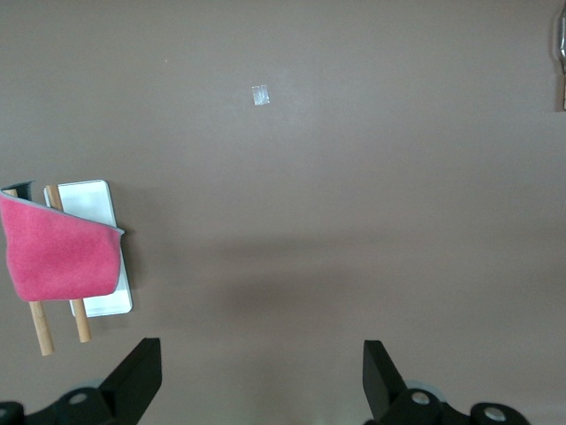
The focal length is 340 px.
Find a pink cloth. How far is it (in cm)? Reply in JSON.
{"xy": [62, 256], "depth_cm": 48.4}
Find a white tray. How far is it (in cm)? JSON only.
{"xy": [85, 199], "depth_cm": 58.5}
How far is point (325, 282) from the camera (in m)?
0.619
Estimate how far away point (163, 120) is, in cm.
56.8
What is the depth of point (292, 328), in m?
0.634
